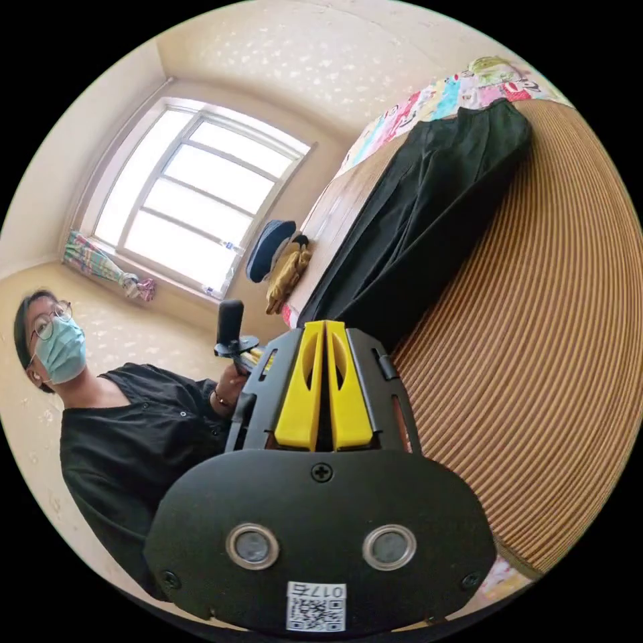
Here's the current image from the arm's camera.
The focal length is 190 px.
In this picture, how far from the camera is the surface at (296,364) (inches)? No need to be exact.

3 in from the camera.

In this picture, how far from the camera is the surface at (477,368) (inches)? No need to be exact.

6 in from the camera.

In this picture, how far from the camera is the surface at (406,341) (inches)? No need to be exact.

9 in from the camera.

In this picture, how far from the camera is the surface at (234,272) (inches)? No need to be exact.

66 in from the camera.

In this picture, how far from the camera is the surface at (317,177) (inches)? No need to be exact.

59 in from the camera.

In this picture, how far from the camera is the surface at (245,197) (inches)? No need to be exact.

62 in from the camera.

